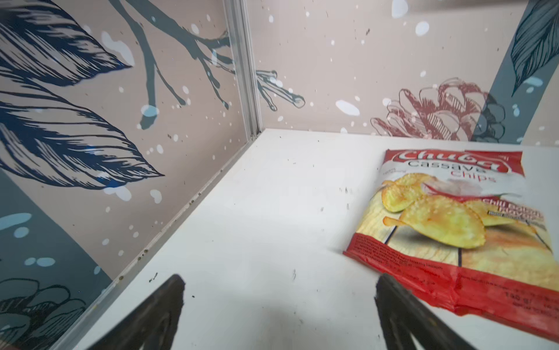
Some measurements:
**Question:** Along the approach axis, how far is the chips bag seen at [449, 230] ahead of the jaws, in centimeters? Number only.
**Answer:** 9.2

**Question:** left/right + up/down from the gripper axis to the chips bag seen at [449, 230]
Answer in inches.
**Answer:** right: 7.1, then down: 2.2

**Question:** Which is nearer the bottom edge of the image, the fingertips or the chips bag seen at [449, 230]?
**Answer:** the fingertips

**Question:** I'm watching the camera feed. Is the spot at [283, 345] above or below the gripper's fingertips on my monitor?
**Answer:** below

